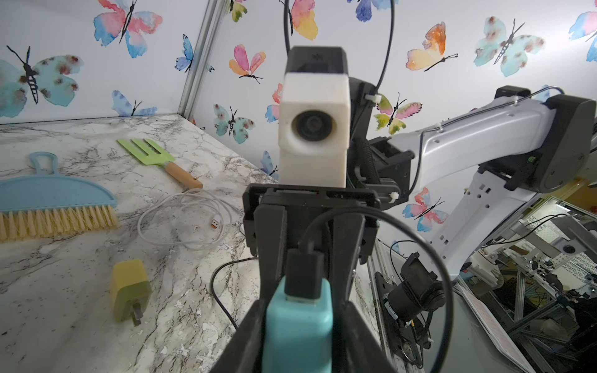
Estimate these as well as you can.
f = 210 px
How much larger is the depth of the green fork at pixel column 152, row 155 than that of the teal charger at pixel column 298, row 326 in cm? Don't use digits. thirty-eight centimetres
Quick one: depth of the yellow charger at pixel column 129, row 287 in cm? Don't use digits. twenty-two centimetres
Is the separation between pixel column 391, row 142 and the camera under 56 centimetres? yes
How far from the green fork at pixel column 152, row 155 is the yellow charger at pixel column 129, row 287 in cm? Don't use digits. thirty-two centimetres
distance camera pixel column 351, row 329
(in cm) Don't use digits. seven centimetres
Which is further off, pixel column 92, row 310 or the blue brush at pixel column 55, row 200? the blue brush at pixel column 55, row 200
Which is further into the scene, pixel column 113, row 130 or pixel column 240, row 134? pixel column 240, row 134
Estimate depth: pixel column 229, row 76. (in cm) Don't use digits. sixty-eight centimetres
